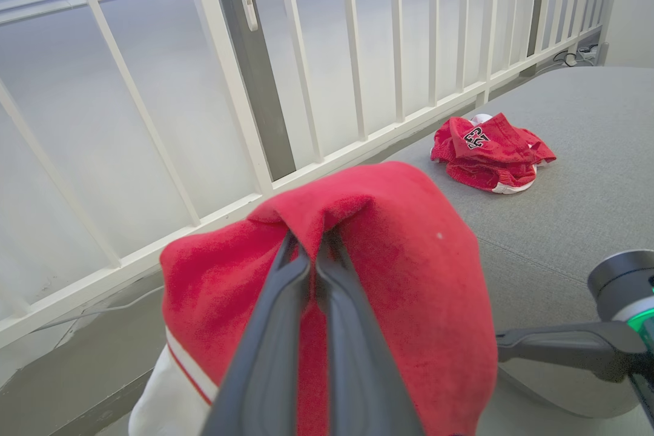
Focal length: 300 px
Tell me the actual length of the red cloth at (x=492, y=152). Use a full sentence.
Along its longest axis, the red cloth at (x=492, y=152) measures 16.7 cm.
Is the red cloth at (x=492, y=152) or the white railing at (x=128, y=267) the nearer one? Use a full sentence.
In this photo, of the red cloth at (x=492, y=152) and the white railing at (x=128, y=267), the one closer to the camera is the red cloth.
